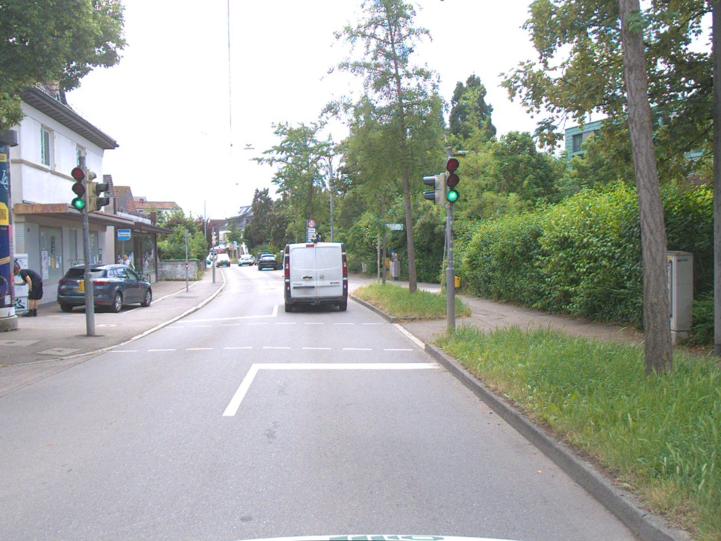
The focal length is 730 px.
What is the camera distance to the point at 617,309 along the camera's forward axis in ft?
49.2

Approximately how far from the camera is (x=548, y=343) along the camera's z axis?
973cm

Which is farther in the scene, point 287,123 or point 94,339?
point 287,123

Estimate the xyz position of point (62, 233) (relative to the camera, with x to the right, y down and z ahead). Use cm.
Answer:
(-1073, -127, 2603)

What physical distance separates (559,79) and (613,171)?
92.7 inches

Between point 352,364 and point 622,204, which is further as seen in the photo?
point 622,204

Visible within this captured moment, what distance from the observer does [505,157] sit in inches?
1802

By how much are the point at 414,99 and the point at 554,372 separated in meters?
14.2

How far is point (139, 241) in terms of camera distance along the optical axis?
142 feet

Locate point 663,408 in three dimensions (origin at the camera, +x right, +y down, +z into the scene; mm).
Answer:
(2245, 974, 5438)

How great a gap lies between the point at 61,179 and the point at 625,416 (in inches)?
970

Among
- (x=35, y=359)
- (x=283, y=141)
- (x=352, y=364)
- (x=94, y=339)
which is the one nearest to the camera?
(x=352, y=364)

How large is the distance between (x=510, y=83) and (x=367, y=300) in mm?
14120

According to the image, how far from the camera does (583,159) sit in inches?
1762

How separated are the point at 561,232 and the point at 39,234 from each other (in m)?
16.4

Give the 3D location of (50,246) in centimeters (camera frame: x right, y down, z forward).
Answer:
(-1058, -79, 2469)

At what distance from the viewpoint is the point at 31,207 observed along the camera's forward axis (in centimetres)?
2211

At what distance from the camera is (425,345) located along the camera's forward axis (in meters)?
12.7

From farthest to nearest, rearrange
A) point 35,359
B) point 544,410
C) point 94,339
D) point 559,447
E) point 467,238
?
point 467,238 > point 94,339 > point 35,359 > point 544,410 > point 559,447

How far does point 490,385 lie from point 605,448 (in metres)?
2.95

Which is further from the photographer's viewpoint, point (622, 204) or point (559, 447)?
point (622, 204)

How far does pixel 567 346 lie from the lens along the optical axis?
8360 mm

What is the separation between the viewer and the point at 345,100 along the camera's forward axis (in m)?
21.3
